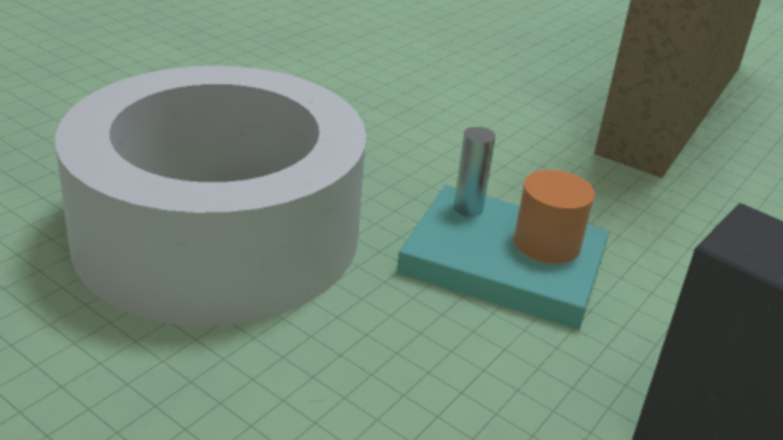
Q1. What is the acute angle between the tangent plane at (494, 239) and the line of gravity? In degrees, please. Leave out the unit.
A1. 90

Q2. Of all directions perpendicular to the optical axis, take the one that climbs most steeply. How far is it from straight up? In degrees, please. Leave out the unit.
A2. 35

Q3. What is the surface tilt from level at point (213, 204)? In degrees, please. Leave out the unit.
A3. 1

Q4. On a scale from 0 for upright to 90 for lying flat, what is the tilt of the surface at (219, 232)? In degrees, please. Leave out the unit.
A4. 0

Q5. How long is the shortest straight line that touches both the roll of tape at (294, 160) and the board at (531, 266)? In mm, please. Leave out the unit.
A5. 18

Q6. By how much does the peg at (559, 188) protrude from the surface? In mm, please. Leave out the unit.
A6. 26

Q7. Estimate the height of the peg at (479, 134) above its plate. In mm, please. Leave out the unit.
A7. 36

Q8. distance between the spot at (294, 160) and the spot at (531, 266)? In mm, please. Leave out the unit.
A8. 109

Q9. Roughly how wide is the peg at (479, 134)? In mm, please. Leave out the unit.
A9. 13

